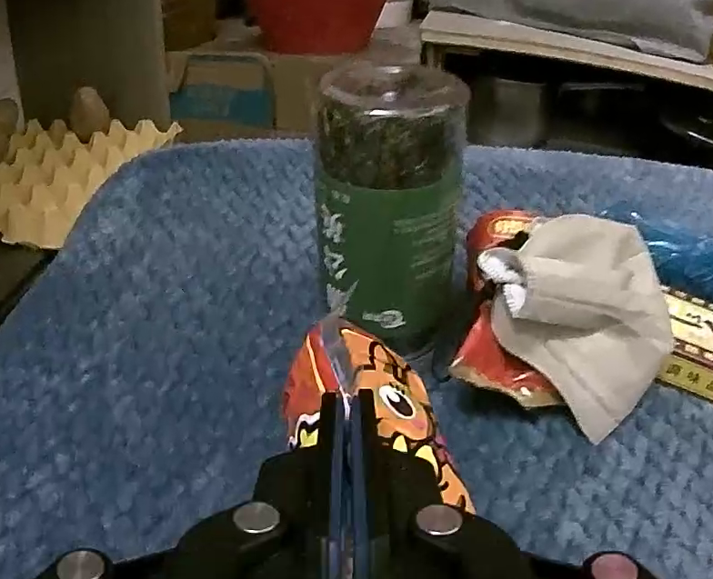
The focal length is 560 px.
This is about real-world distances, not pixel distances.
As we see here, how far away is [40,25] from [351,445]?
31.81 inches

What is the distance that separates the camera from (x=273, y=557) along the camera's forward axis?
0.249 feet

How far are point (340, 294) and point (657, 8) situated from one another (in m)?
0.78

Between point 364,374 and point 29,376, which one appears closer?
point 364,374

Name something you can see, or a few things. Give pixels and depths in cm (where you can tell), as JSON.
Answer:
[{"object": "orange snack wrapper", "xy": [390, 411]}, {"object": "blue knitted cloth", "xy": [126, 330], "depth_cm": 26.7}]

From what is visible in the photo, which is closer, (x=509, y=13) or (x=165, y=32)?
(x=165, y=32)

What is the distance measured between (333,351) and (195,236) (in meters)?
0.21

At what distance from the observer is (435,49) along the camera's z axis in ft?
2.41

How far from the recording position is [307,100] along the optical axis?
0.68m

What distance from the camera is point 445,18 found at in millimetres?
821

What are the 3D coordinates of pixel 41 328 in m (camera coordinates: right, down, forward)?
(-0.169, 0.022, 0.268)

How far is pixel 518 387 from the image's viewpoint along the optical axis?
0.735 ft

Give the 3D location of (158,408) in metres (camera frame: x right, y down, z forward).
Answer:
(-0.085, 0.052, 0.228)

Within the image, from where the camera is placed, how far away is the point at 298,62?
2.176 ft

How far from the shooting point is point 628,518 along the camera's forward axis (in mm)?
187

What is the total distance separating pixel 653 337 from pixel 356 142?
0.498 ft

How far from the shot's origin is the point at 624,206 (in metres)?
0.36
